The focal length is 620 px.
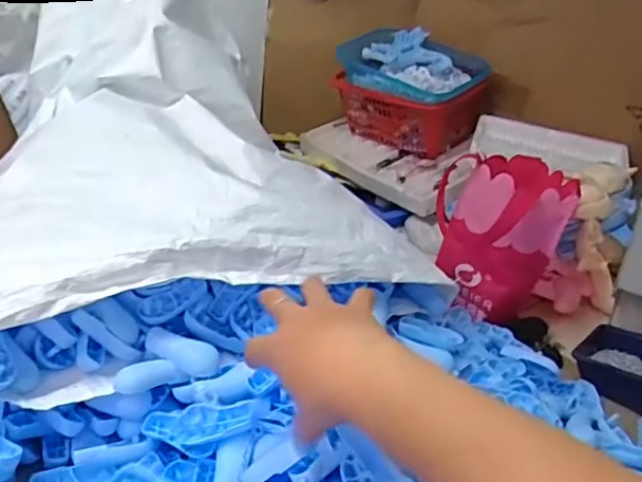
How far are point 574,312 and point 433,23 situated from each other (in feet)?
2.35

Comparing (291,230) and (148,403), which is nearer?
(148,403)

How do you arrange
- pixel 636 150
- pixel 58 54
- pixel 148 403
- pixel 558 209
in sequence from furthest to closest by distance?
pixel 636 150 > pixel 58 54 > pixel 558 209 > pixel 148 403

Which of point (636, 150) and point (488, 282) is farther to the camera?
point (636, 150)

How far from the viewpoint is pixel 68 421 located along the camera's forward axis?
523 millimetres

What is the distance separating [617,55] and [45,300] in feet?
3.49

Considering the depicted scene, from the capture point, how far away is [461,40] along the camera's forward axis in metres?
1.28

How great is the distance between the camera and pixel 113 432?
543 millimetres

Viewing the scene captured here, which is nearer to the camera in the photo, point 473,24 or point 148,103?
point 148,103

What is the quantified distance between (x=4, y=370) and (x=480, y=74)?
0.92 metres

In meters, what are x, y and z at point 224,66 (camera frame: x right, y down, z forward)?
(-0.133, -0.241, 0.851)

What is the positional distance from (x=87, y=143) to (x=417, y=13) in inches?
36.09

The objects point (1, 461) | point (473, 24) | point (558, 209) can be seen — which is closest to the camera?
point (1, 461)

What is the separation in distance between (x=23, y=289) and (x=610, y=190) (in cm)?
83.1

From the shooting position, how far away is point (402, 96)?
110.2 centimetres

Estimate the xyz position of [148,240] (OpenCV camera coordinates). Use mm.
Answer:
(-149, 0, 532)

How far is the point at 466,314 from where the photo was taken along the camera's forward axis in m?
0.81

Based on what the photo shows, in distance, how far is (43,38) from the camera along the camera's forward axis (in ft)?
2.92

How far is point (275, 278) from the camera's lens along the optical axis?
1.890ft

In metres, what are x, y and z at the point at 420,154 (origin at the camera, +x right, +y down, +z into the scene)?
(0.188, -0.162, 1.163)

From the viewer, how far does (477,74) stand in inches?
43.72

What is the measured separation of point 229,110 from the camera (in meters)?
0.82

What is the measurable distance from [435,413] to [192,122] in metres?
0.55
